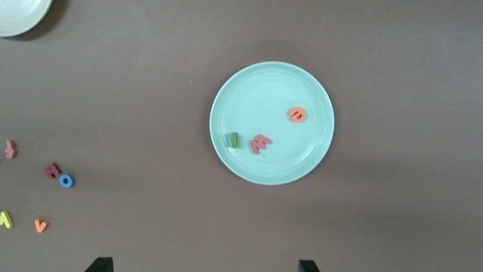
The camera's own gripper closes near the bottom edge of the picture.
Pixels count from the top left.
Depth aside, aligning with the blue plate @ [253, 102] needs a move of 5.4 cm right and 9.9 cm up.
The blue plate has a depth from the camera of 51.8 cm.
